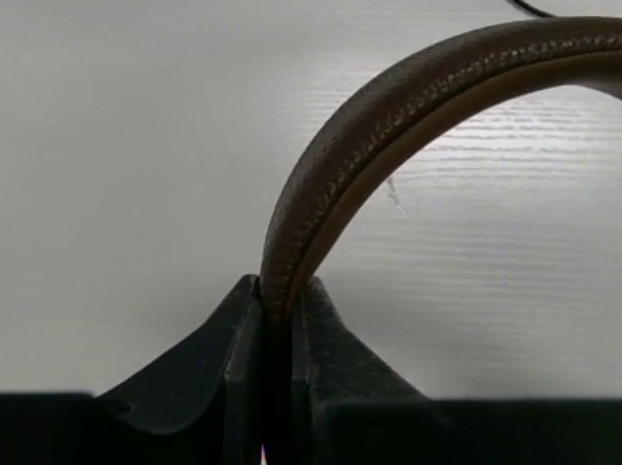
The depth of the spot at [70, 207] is 0.28 m.
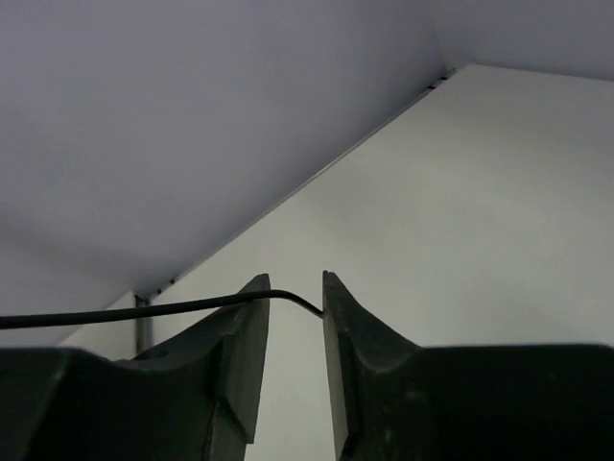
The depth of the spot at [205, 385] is 0.06 m.
